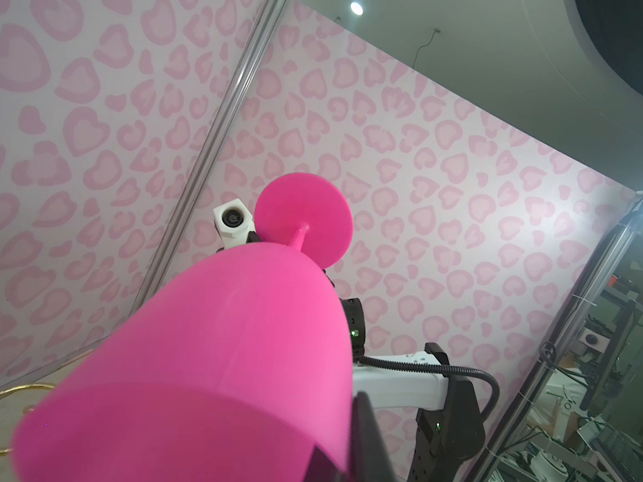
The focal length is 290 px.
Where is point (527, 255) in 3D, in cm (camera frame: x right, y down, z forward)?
(54.7, 3.8, 72.1)

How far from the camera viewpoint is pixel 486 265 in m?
0.74

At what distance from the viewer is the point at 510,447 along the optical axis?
74.0 cm

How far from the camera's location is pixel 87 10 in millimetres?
433

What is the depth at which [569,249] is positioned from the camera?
70.1cm

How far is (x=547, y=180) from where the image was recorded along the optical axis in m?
0.70

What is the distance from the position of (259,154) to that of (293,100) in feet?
0.53

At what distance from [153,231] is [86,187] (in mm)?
230

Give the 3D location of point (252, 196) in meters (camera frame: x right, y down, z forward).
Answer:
(-0.182, -0.113, 0.812)

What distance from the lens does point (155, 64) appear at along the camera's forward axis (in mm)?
563

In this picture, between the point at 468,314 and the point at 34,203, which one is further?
the point at 468,314

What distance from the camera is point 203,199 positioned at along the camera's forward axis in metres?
0.83

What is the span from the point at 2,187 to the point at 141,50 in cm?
28.3

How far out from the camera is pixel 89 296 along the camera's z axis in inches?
26.62

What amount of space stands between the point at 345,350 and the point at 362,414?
2.0 cm

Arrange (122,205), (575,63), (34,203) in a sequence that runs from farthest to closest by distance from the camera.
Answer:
(575,63), (122,205), (34,203)

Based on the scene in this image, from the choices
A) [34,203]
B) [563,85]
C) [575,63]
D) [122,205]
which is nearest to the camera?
[34,203]

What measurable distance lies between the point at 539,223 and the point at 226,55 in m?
0.87

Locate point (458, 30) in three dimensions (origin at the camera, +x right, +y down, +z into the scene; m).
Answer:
(1.002, -1.430, 2.045)

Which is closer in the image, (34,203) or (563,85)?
(34,203)

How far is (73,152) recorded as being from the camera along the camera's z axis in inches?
19.81

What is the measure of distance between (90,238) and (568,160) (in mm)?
1102

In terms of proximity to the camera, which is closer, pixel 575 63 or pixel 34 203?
pixel 34 203
